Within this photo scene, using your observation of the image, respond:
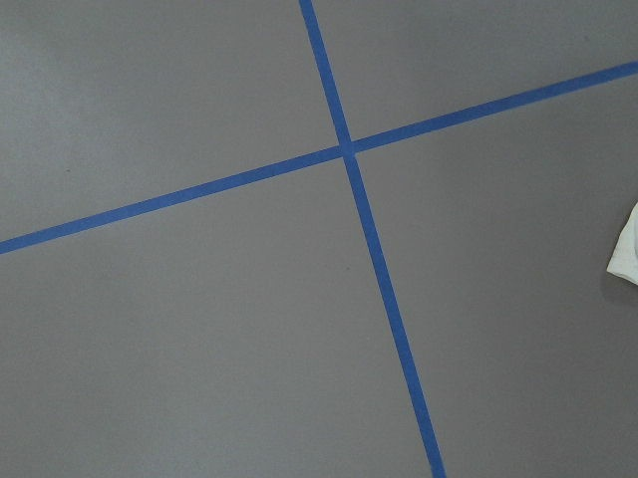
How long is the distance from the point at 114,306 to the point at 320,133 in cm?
21.9

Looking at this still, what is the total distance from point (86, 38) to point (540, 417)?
48.0cm

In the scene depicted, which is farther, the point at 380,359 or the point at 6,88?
the point at 6,88

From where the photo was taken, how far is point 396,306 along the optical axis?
36.3 cm

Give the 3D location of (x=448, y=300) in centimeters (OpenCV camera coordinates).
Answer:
(10.0, 4.6, 36.2)

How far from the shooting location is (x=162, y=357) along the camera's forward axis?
0.373m

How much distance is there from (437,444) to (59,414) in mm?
303

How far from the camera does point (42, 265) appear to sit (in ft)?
1.258

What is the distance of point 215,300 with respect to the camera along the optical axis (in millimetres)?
373

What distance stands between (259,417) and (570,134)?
330 mm

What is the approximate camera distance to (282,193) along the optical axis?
0.374m

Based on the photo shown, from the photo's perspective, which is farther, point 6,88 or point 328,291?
point 6,88

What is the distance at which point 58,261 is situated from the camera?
1.256 feet

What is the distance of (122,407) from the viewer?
0.373 meters

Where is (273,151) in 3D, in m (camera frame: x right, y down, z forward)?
(-0.037, -0.073, 0.376)

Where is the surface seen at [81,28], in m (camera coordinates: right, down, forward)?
(-0.203, -0.182, 0.393)

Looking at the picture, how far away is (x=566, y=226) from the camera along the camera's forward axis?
0.359m

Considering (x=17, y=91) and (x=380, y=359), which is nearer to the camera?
(x=380, y=359)

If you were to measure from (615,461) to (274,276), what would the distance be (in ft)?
0.966

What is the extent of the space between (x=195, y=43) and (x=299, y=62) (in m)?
0.089

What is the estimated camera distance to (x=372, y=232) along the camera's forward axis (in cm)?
36.8
